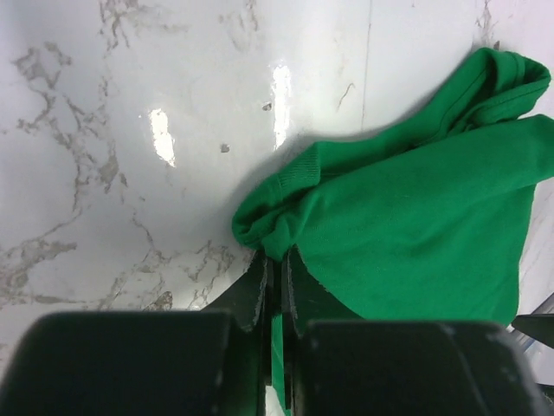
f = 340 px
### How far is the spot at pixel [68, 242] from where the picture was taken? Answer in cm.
~10.5 cm

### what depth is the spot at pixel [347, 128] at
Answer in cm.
~15.6 cm

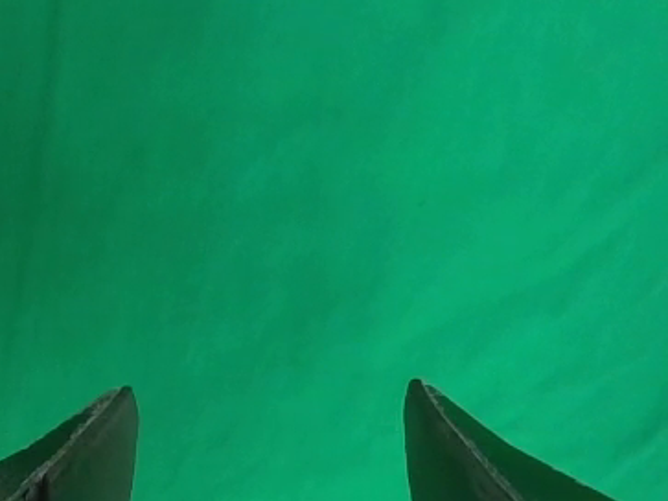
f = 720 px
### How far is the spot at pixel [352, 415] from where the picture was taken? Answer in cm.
~22.6 cm

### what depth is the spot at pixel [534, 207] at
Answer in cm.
~24.8 cm

